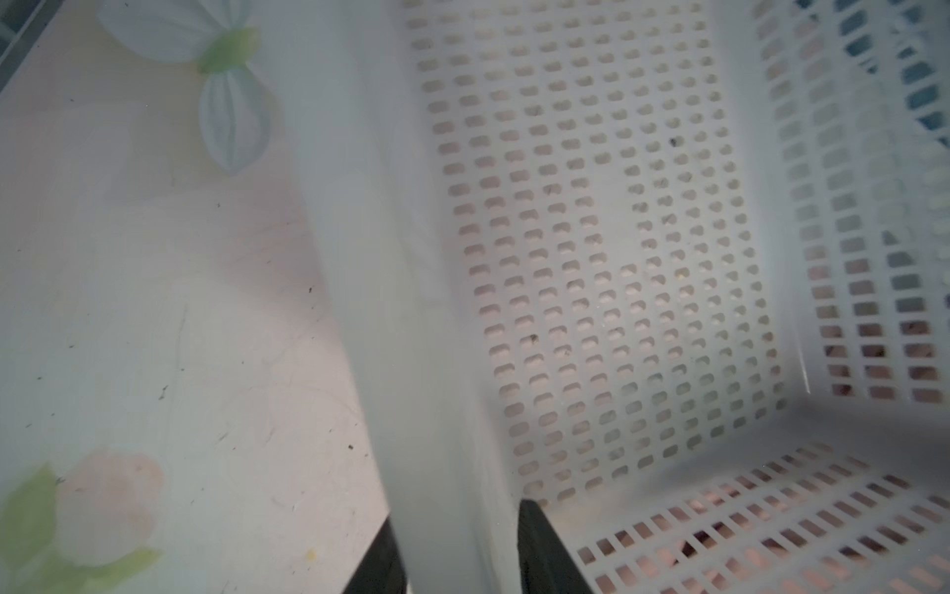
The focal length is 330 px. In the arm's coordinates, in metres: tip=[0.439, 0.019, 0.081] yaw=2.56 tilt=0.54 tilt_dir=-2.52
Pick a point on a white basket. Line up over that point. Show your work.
White basket: pixel (628, 201)
Going straight down, the gripper lands at: (435, 455)
Offset right in the image ≈ 0.091 m
Offset up in the image ≈ 0.107 m
Image right, in the arm's axes = (cos(yaw), sin(yaw)) = (cos(2.56), sin(2.56)) = (-0.836, 0.549)
Image up, in the arm's axes = (-sin(yaw), cos(yaw)) = (-0.549, -0.836)
Move = offset right × image right + offset up × image up = 0.091 × (-0.836, 0.549) + 0.107 × (-0.549, -0.836) = (-0.135, -0.039) m
Goal = tip + move = (0.439, 0.019) + (-0.135, -0.039) = (0.304, -0.020) m
Length of the move = √((-0.135)² + (-0.039)²) = 0.141 m
Lined up before the move (within 0.02 m)? 0.141 ≥ 0.02, so no
